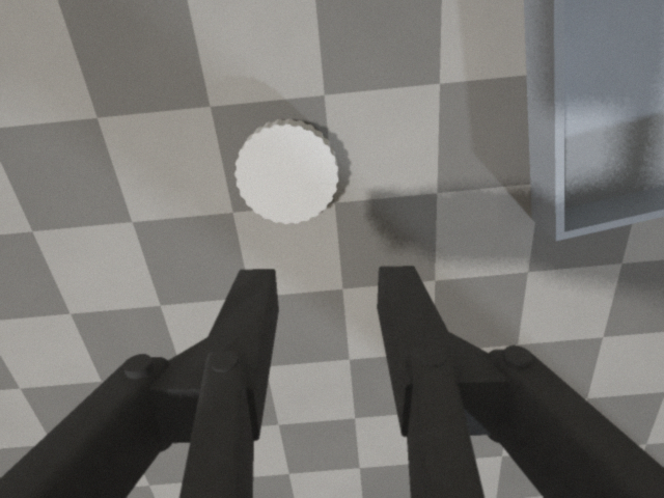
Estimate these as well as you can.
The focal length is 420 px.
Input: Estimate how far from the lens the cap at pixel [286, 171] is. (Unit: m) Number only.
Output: 0.164
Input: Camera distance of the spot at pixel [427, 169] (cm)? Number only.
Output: 17.6
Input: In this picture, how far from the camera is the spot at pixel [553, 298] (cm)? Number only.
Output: 20.8
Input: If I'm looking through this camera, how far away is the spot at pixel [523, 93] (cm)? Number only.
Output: 16.4
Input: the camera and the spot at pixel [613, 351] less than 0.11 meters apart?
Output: no
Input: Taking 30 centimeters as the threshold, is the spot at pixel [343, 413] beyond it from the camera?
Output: no
